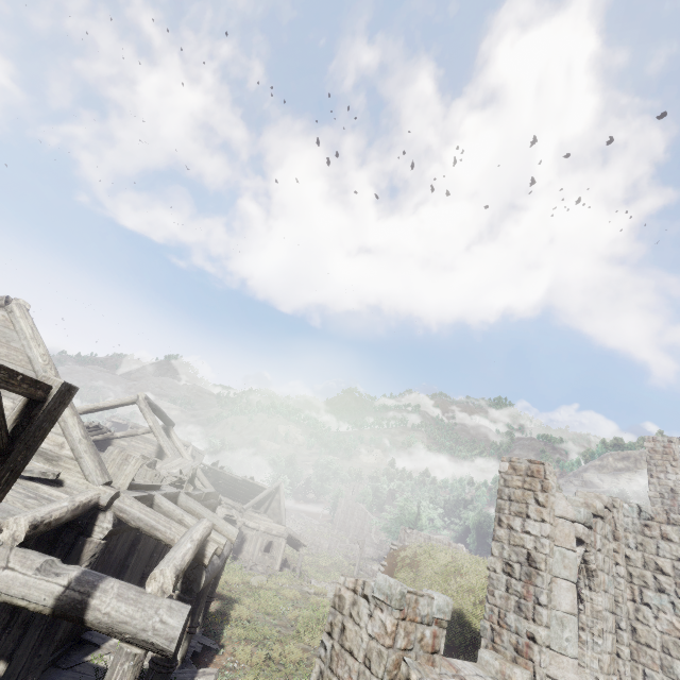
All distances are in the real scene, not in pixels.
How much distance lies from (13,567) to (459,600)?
14.0 m

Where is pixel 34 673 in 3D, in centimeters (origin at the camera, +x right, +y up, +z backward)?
(-524, -571, -583)

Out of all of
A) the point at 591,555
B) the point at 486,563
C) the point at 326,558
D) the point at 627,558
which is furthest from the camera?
the point at 326,558

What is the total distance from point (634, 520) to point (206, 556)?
512 inches

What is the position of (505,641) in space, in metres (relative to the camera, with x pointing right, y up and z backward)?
(3.59, -6.54, -7.39)

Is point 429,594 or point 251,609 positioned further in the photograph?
point 251,609

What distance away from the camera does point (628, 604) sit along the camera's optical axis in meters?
10.2

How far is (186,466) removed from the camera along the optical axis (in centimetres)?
1443

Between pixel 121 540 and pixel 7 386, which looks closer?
pixel 7 386

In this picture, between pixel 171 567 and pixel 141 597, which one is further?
pixel 171 567

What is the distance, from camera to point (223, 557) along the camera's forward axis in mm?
9672

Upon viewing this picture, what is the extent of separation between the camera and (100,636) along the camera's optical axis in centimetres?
777

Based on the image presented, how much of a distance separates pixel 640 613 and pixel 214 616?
42.9ft

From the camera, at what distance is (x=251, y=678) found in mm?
8125

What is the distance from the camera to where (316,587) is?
17.3 m

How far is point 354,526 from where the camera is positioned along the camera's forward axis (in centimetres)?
6306

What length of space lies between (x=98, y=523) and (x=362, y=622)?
5.74 metres

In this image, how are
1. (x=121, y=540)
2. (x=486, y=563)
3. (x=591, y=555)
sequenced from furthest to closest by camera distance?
(x=486, y=563) → (x=591, y=555) → (x=121, y=540)

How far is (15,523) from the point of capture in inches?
203

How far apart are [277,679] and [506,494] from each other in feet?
24.4

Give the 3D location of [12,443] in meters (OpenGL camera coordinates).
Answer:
(-3.28, -1.04, -3.40)

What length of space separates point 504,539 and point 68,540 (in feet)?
31.7

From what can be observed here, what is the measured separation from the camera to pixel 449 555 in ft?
50.0
